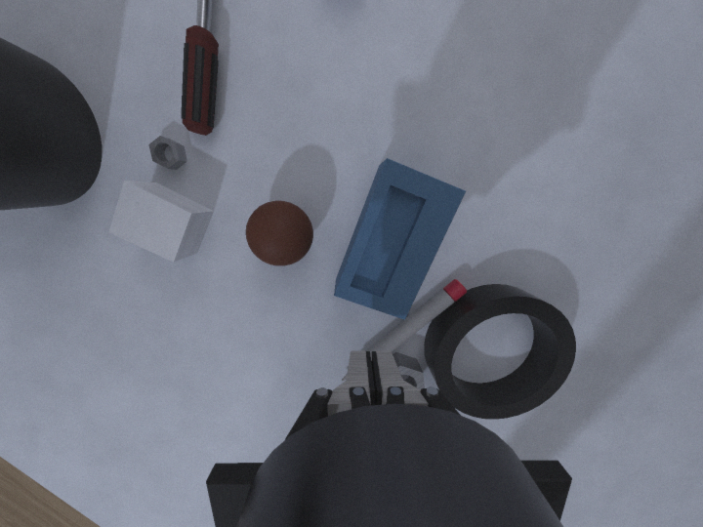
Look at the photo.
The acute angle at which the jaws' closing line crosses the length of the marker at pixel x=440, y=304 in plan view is 42 degrees.
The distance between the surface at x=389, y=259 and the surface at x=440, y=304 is 2.3 inches.
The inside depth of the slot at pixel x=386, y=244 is 0.2 inches.
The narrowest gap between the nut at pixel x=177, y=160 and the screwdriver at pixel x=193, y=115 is 0.4 inches.
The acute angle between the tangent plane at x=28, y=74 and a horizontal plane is 86 degrees.
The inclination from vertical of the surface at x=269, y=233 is 81 degrees.
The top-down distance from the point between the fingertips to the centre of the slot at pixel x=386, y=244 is 2.5 inches.
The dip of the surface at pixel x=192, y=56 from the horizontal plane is 8 degrees.
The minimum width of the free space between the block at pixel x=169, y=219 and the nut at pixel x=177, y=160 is 0.5 inches.
